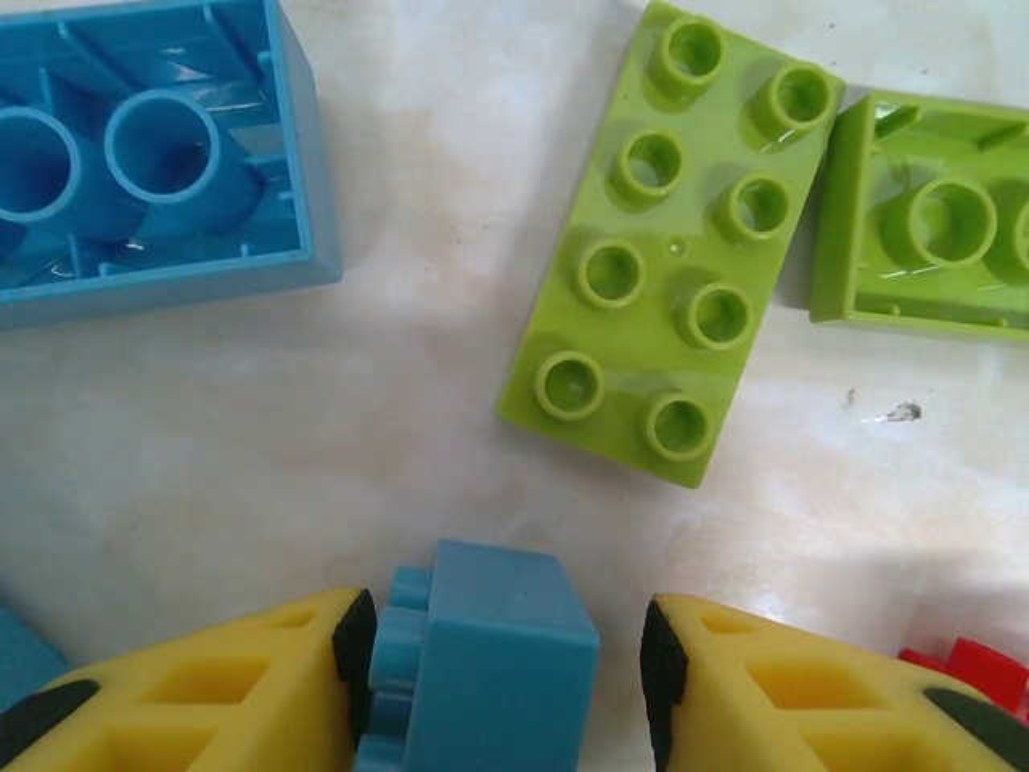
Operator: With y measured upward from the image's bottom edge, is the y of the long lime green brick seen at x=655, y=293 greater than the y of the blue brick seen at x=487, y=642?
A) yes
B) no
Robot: A
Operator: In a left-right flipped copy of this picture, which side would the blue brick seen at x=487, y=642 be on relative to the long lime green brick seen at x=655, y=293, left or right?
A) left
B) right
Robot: B
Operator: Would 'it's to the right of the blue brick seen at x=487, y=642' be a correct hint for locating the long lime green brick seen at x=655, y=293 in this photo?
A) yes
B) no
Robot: A
